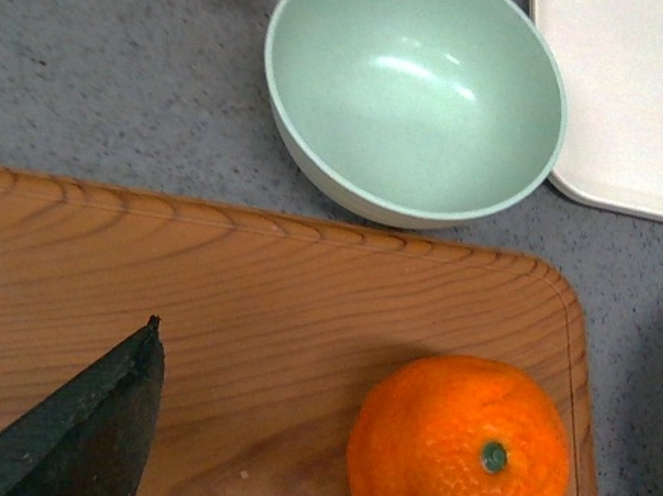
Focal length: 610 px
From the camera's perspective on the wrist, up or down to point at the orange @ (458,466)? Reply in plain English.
Head down to aim at the orange @ (458,466).
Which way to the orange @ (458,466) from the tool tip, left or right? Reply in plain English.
Right, I think.
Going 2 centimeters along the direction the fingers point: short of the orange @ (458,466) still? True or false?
true
